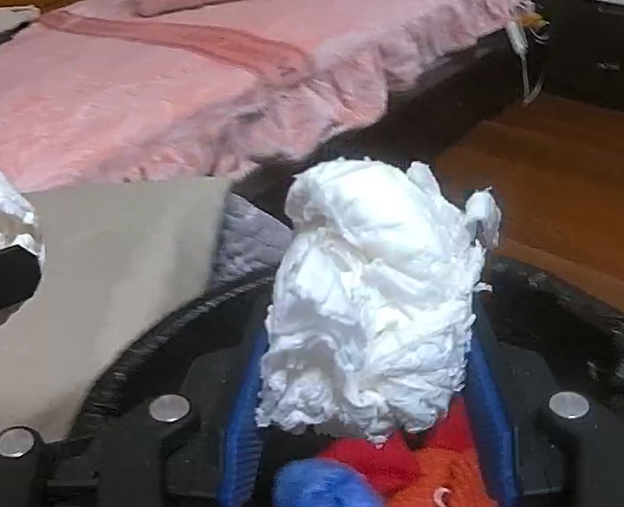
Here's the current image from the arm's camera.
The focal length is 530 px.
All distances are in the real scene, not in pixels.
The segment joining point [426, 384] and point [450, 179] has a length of 133.5 cm.
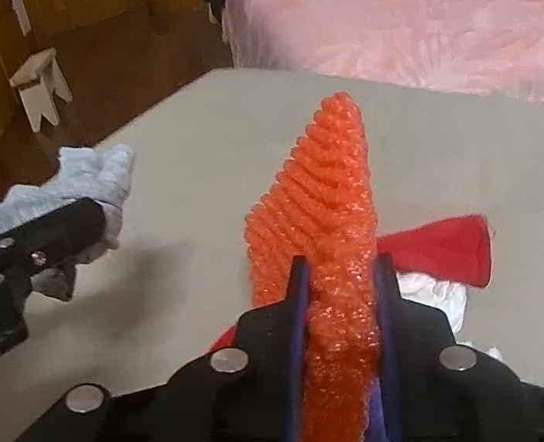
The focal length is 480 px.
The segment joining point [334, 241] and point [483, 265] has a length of 10.5 cm.
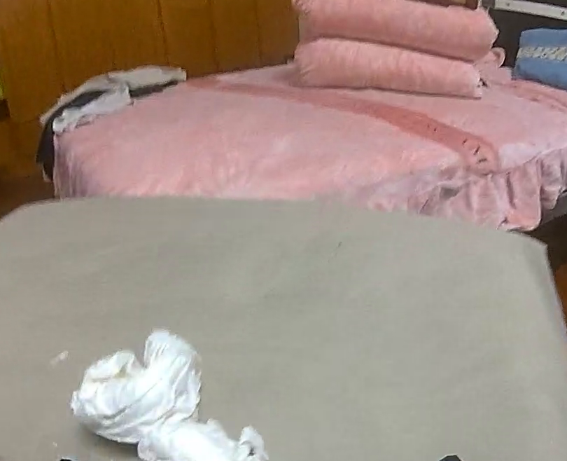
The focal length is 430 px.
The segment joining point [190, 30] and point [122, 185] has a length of 285.3 cm.
